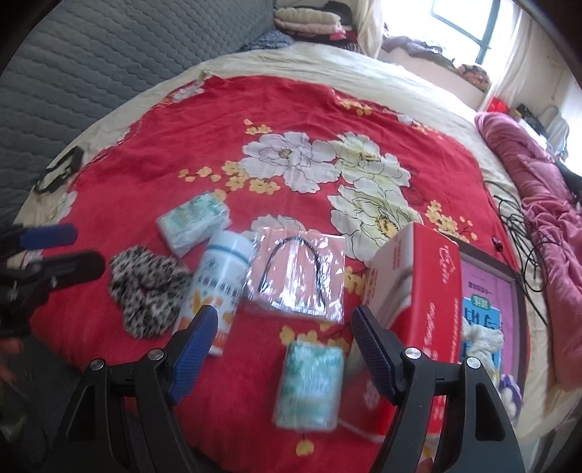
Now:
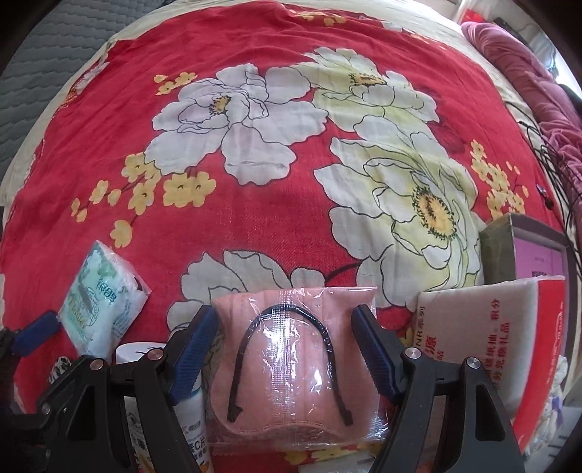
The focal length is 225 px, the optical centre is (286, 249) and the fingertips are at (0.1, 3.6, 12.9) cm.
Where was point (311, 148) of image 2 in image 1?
[328, 187]
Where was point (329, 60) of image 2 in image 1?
[351, 141]
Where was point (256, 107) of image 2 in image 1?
[304, 160]
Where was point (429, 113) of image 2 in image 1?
[404, 181]
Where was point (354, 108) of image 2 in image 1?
[356, 172]
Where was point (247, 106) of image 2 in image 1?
[299, 158]
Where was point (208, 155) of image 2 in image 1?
[276, 176]
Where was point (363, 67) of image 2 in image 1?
[371, 149]
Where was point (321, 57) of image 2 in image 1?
[346, 139]
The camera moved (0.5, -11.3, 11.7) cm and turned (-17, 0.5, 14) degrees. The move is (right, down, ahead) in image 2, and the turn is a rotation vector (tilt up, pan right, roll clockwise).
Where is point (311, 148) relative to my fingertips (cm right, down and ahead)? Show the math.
Same point in image 1: (328, 187)
Lens distortion: small
With the camera's turn undone = (328, 187) rotated by (17, -0.5, -14) degrees = (304, 97)
Parallax in y = 97 - 148 = -51 px
Pixels from centre = 97 - 249 = -152 px
Depth = (focal length * move down - pixels from centre * move ahead) / parallax = (225 * (-11.3) - (-152) * 11.7) / (-51) = (-2542.5 - (-1778.4)) / (-51) = -764.1 / (-51) = 15.0 cm
Right of the camera ≈ 1.8 cm
Down from the camera ≈ -7.2 cm
Offset = (right, down, depth) - fingertips = (1.8, -7.2, 15.0) - (0.1, 3.6, 12.9) = (1.7, -10.8, 2.1) cm
Would the fingertips close on that exact spot? no
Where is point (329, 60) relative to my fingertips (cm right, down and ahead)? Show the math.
Same point in image 1: (351, 141)
Lens distortion: too large to triangulate
Depth ≈ 18.0 cm
Right of the camera ≈ 4.8 cm
Down from the camera ≈ -20.9 cm
Offset = (right, down, depth) - fingertips = (4.8, -20.9, 18.0) - (0.1, 3.6, 12.9) = (4.7, -24.5, 5.1) cm
Would the fingertips close on that exact spot? no
